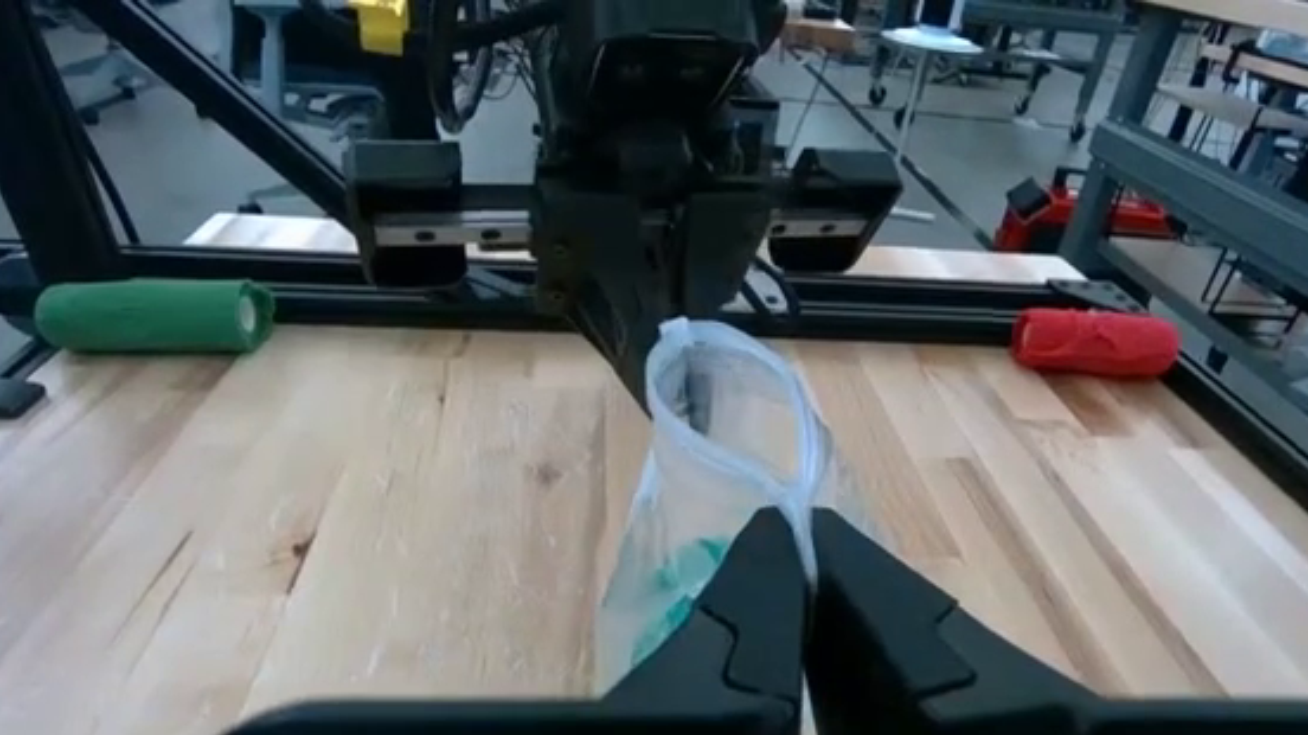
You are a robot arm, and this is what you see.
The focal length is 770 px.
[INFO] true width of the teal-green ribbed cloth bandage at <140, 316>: 0.04 meters.
